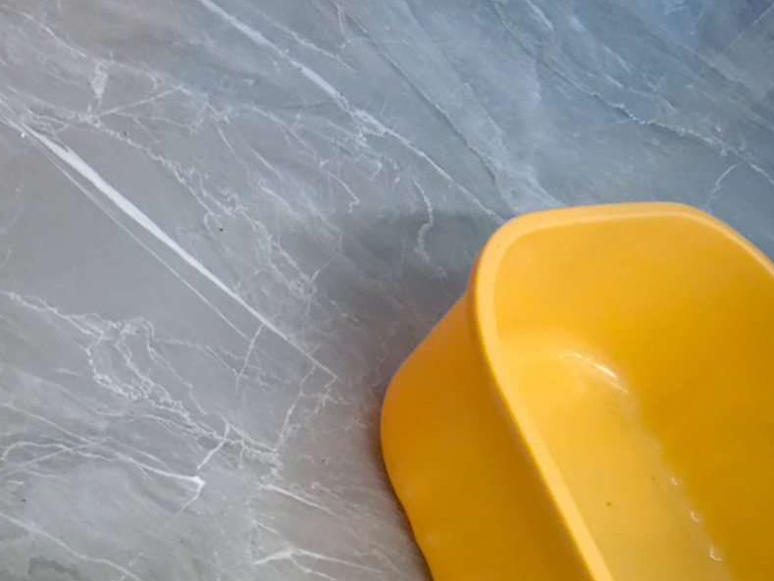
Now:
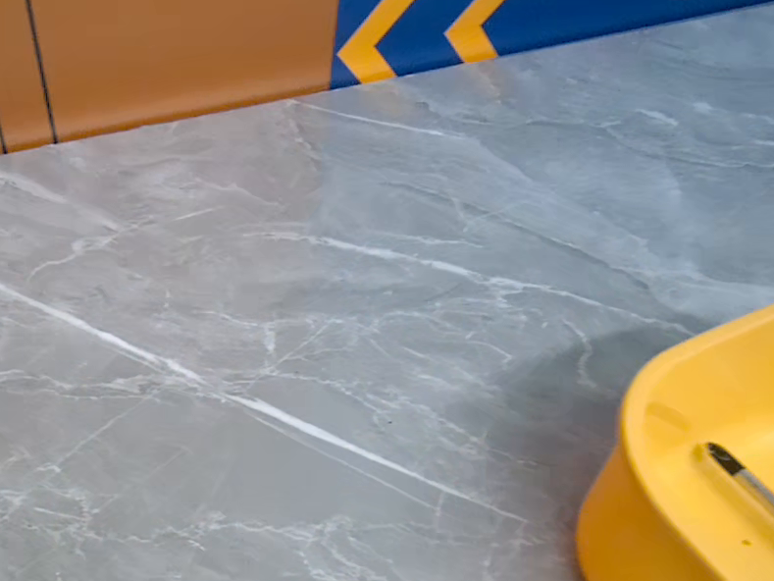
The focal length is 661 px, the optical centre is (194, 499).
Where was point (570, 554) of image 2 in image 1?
[371, 422]
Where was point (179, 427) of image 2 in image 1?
out of view
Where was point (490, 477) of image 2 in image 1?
[311, 322]
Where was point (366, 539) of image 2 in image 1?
[167, 353]
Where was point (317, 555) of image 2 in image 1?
[105, 358]
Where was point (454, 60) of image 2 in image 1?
out of view
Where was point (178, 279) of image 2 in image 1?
out of view
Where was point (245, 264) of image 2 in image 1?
out of view
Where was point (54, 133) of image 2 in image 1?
out of view
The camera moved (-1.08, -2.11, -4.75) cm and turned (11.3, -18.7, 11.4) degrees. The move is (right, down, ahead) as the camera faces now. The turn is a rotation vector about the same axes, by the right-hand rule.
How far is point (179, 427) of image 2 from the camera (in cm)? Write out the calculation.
In image 1: out of view, so can't triangulate
Depth by eye ≈ 29.6 cm
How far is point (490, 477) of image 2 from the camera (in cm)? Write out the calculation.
In image 1: (311, 322)
Lens distortion: small, but non-square pixels can throw off triangulation
Depth by eye ≈ 27.4 cm
